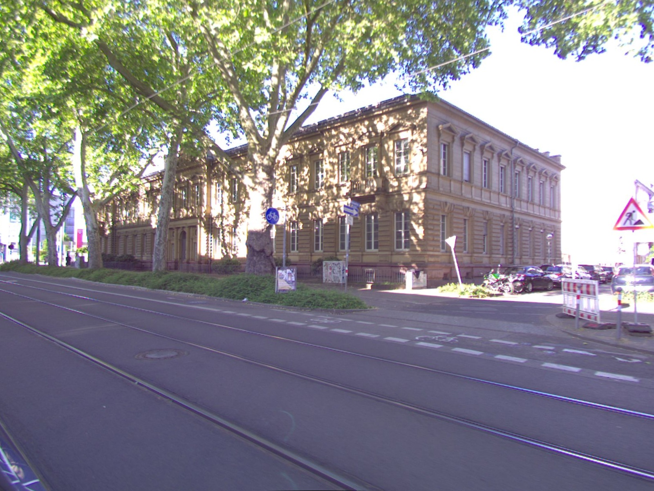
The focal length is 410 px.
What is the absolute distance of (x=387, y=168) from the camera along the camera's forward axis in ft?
79.9

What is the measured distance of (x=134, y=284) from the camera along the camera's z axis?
842 inches

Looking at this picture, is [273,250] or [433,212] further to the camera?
[433,212]

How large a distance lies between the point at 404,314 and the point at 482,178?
18.3 m

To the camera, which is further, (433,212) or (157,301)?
(433,212)

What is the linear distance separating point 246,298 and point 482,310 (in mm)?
8119

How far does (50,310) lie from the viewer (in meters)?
11.4

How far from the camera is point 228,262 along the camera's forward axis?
3213 centimetres

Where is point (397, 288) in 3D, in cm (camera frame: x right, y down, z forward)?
(356, 212, 2074)

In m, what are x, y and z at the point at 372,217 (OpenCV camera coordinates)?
(2.87, -1.72, 25.42)

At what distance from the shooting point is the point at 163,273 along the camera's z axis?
74.0 ft

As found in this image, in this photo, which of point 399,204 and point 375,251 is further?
point 375,251

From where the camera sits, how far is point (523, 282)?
22325 mm

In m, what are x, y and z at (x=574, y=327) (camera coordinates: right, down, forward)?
(5.97, 1.92, 9.96)

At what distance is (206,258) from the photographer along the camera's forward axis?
37286mm

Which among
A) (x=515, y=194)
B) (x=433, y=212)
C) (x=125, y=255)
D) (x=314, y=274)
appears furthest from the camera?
(x=125, y=255)

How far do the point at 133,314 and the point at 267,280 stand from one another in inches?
229

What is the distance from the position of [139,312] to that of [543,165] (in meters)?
35.2

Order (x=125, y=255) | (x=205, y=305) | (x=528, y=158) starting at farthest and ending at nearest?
(x=125, y=255) > (x=528, y=158) > (x=205, y=305)

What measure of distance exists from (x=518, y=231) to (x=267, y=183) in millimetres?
23677

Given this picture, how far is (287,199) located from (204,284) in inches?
537

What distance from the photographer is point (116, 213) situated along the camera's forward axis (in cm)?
5268

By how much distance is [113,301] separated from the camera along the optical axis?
47.0 feet
